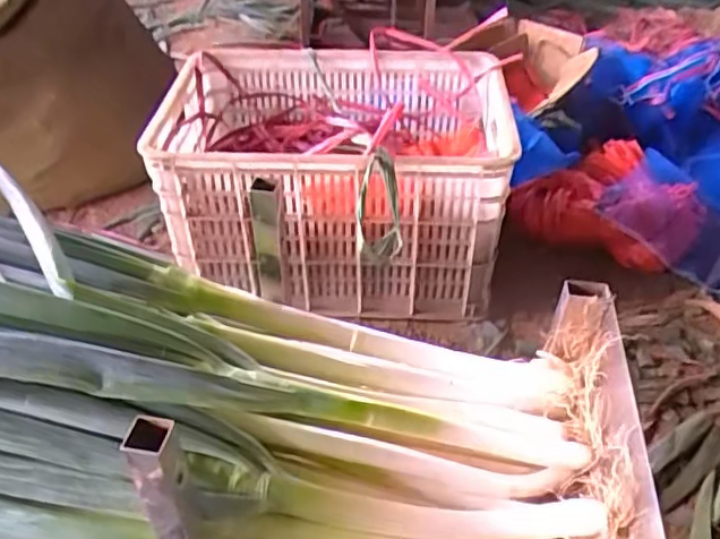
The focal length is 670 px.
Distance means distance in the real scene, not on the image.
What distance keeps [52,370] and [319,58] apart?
723mm

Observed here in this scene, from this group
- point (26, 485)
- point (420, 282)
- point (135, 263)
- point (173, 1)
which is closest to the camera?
point (26, 485)

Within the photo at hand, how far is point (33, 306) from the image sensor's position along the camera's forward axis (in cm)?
51.6

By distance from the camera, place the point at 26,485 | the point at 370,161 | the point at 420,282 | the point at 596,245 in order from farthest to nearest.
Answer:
the point at 596,245 > the point at 420,282 > the point at 370,161 > the point at 26,485

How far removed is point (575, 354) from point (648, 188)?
61.1cm

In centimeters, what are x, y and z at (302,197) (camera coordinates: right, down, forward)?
(-7.8, -9.8, 91.6)

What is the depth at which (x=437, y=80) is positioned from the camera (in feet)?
3.597

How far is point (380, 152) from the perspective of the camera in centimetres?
85.1

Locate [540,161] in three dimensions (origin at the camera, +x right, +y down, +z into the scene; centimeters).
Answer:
(31.0, -18.5, 115.1)

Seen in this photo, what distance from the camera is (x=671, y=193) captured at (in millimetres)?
1132

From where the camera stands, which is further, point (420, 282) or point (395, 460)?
point (420, 282)

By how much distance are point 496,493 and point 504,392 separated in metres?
0.100

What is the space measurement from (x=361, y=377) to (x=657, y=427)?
0.513 m

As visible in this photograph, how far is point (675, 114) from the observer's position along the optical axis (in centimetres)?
129.4

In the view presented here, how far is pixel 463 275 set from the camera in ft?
3.263

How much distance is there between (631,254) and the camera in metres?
1.126

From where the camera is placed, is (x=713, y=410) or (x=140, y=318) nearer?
(x=140, y=318)

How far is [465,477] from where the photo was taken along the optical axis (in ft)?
1.893

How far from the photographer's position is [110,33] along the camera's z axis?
4.106 feet

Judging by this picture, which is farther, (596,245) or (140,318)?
(596,245)

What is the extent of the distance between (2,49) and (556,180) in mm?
993

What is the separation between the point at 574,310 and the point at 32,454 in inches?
18.59

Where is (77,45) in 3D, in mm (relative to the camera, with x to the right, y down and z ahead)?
(-537, -425, 1276)
